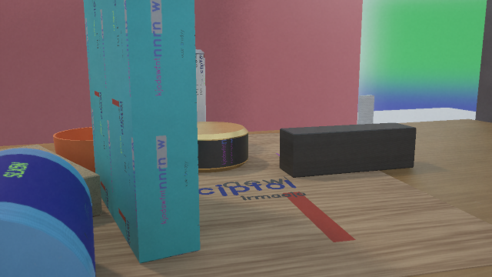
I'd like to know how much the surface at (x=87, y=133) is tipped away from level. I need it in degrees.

About 88 degrees

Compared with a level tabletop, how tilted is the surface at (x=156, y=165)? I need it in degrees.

About 90 degrees

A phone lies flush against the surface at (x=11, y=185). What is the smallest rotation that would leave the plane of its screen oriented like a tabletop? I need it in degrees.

About 10 degrees

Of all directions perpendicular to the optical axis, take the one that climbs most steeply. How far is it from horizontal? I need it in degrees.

About 79 degrees

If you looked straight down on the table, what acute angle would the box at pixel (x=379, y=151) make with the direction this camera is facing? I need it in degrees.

About 74 degrees

